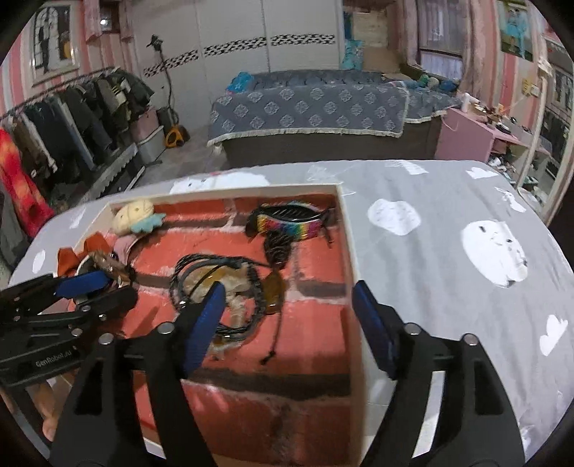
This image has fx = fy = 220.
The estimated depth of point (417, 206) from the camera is 22.4 cm.
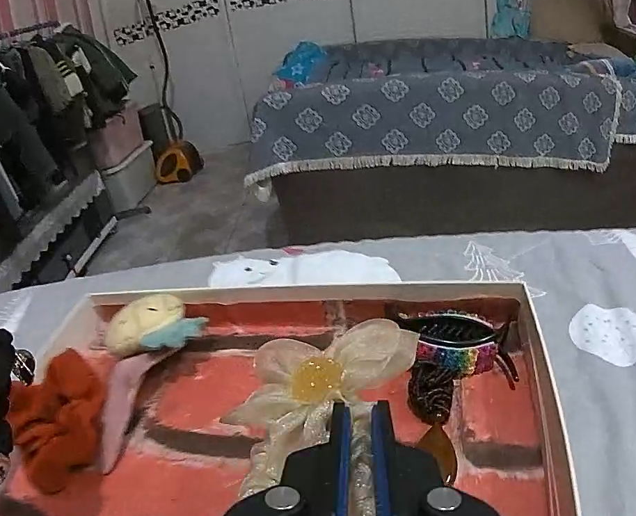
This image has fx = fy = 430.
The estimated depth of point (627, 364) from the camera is 19.9 cm.
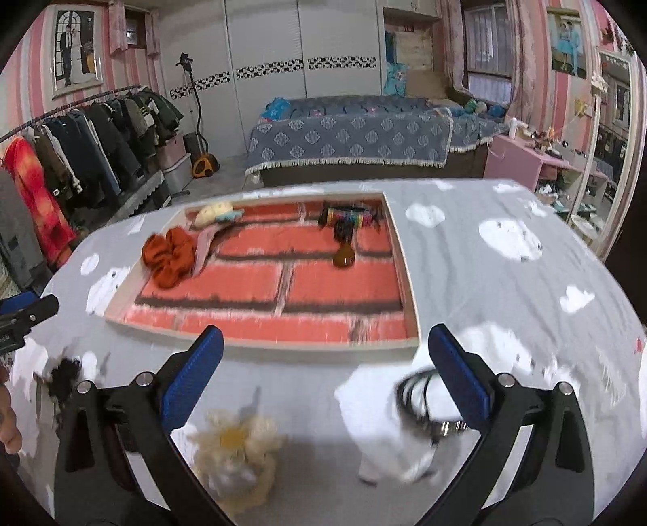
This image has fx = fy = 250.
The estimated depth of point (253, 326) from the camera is 22.5 cm.
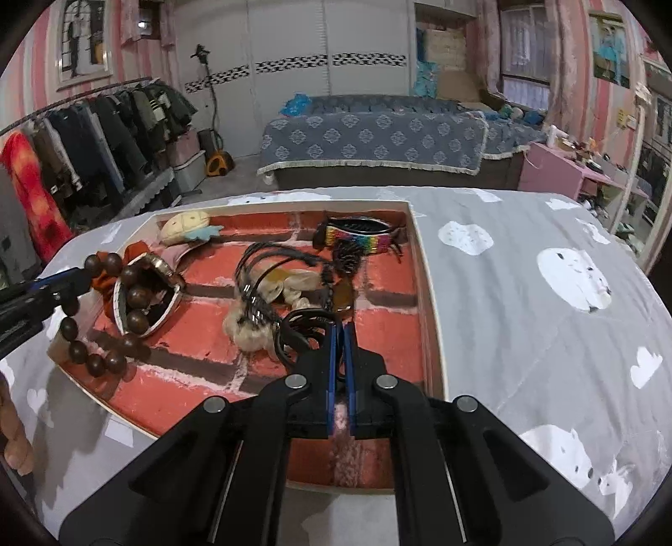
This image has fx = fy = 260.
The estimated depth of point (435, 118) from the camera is 117.9 cm.
